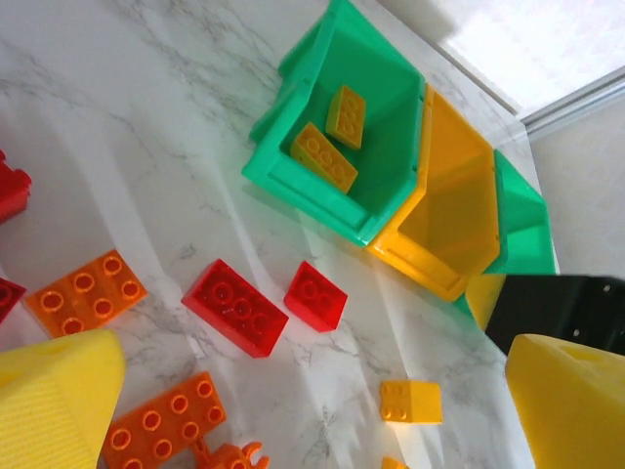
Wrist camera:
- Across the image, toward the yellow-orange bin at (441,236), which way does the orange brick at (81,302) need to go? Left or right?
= right
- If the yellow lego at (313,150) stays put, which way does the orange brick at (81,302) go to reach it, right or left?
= right
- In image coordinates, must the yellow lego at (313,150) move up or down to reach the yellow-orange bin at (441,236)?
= down
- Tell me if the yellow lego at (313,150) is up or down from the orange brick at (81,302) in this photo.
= up
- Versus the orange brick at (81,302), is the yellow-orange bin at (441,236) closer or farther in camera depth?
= farther
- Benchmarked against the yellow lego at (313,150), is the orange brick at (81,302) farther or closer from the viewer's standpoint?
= closer
